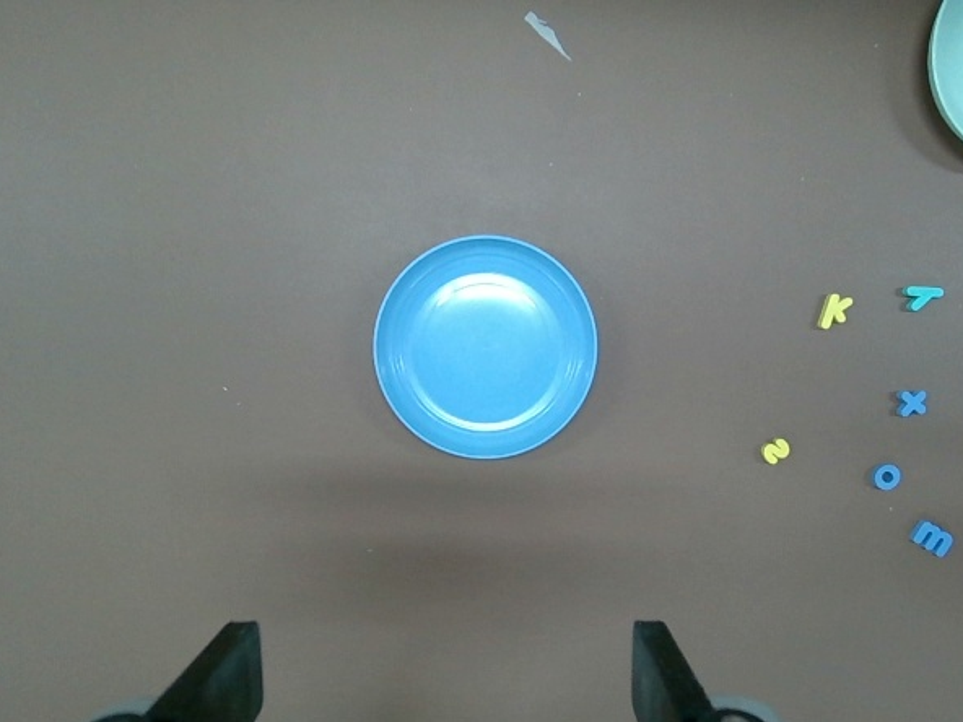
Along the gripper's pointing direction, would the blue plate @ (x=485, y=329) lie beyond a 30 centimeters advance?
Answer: Yes
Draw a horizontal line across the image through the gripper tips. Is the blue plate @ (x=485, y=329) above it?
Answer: Yes
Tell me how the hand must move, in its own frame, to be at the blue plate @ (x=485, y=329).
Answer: Right: 0.7 centimeters, up: 8.8 centimeters, forward: 41.7 centimeters
